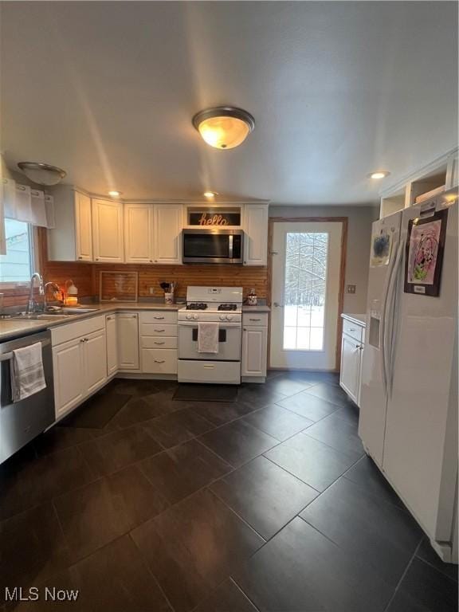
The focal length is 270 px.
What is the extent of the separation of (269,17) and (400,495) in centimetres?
234

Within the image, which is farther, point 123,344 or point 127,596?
point 123,344

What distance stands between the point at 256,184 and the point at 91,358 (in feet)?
8.00

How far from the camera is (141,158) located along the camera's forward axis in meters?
2.14

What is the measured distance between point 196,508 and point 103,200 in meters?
3.32

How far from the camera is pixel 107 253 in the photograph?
340 cm

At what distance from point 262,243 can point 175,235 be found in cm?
112

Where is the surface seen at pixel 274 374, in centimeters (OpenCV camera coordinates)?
(61, 92, 362)

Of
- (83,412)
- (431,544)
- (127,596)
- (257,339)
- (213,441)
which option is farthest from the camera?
(257,339)

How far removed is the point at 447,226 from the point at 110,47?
1.62 meters

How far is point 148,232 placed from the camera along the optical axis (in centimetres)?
347

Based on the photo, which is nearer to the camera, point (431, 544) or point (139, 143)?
point (431, 544)

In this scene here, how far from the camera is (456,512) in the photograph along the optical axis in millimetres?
1219

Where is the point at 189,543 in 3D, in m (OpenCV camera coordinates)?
(-0.20, 1.16, 1.31)

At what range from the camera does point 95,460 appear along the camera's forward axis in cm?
188

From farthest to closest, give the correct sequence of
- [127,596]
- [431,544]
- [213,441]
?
1. [213,441]
2. [431,544]
3. [127,596]

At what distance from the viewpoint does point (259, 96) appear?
1.36 meters

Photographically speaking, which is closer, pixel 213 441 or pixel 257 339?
pixel 213 441

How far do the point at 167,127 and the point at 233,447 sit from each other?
226cm

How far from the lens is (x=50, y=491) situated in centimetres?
161

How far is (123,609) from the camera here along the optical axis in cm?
104

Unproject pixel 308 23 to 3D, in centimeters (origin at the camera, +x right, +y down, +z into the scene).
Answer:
(28, -101, 96)

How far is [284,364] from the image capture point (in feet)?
12.3
